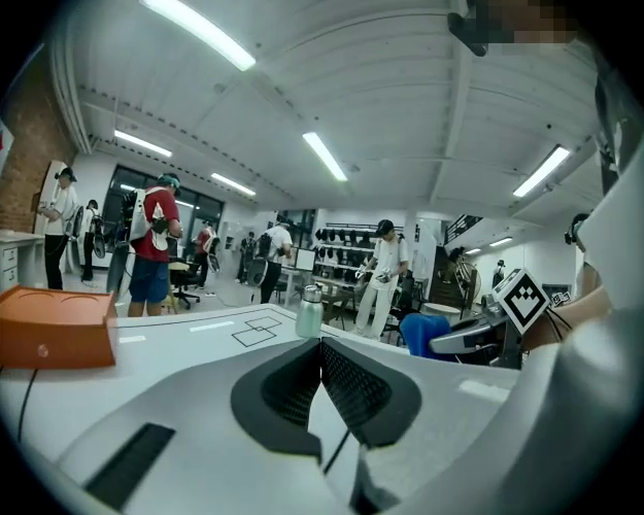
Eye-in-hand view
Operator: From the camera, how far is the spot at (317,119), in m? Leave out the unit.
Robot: 1.74
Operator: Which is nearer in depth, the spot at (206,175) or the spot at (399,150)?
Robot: spot at (399,150)
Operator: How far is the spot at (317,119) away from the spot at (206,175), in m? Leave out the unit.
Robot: 3.65
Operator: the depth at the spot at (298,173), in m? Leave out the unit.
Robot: 3.31
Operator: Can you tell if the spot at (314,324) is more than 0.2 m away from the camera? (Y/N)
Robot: Y
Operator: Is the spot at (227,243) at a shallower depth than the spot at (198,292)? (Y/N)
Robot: N
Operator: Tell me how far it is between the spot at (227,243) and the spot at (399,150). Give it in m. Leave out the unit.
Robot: 5.06
